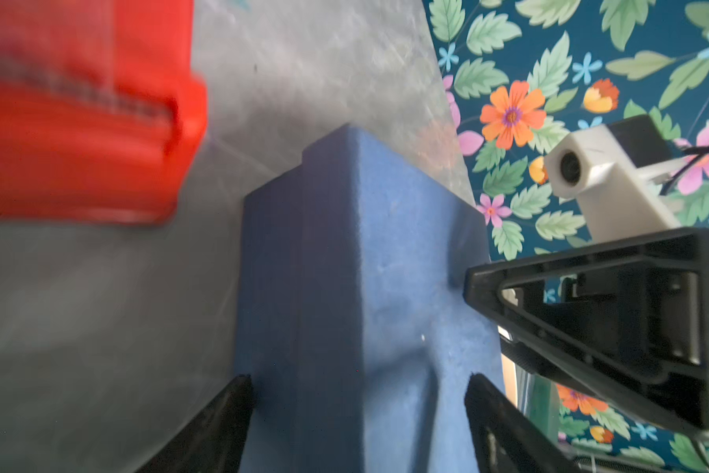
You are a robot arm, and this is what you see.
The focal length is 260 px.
<question>Could you tell me how far to the left or right the red tape dispenser is from the fingers? Measure in centimeters. No need to be exact. Reply in plain English.</question>
<answer>Approximately 4 cm to the left.</answer>
